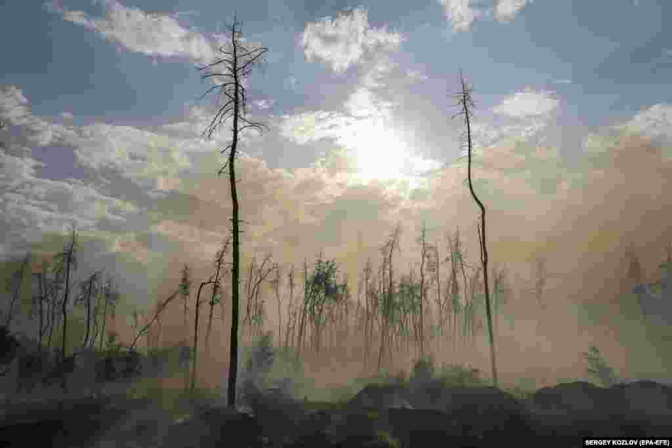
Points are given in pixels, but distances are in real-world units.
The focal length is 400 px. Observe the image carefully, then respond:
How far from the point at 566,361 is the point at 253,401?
47365 millimetres

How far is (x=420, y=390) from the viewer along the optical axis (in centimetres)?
2389

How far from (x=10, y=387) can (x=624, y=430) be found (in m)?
54.2

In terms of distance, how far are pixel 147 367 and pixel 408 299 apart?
42013 mm

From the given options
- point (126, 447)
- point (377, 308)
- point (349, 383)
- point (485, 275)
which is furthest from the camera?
point (377, 308)

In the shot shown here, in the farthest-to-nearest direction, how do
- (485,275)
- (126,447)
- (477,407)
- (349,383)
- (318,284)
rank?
1. (318,284)
2. (349,383)
3. (485,275)
4. (477,407)
5. (126,447)

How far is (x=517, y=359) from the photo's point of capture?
178 ft

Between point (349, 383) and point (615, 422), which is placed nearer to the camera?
point (615, 422)

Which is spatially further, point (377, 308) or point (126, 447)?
point (377, 308)

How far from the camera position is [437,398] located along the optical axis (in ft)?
73.7

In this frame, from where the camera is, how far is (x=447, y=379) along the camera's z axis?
32.1m

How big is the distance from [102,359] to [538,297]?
73.9 meters

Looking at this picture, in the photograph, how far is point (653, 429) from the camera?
17375mm

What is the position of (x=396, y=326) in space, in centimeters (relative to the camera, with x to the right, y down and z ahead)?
(1157, 1951, 7625)

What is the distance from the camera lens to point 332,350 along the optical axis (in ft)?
244

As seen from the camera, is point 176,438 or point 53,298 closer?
point 176,438

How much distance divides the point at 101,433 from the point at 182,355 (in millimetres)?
49819

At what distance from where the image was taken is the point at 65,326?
41.0 metres

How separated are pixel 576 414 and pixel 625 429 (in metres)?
4.15

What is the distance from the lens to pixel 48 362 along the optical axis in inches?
1844

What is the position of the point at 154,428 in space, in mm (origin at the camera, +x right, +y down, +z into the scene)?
(-6611, 7459, 14578)

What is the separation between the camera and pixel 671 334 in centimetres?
6197

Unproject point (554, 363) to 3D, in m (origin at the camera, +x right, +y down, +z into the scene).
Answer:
(28.18, 18.00, 51.53)
